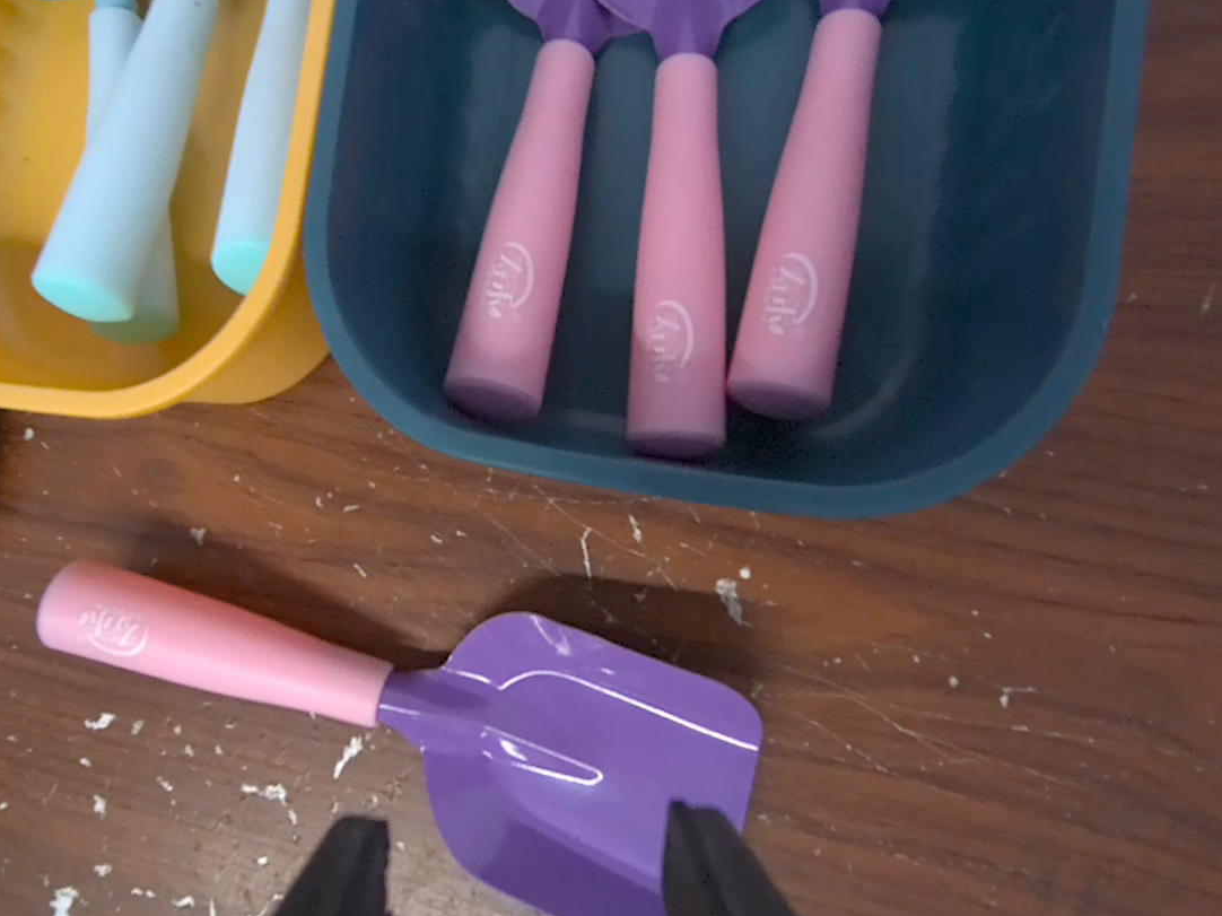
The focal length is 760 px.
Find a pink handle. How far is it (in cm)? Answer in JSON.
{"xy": [130, 622], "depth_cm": 22.0}
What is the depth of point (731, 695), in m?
0.187
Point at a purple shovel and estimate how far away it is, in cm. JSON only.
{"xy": [559, 730], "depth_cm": 20.7}
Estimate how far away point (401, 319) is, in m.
0.201
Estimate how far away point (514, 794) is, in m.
0.211
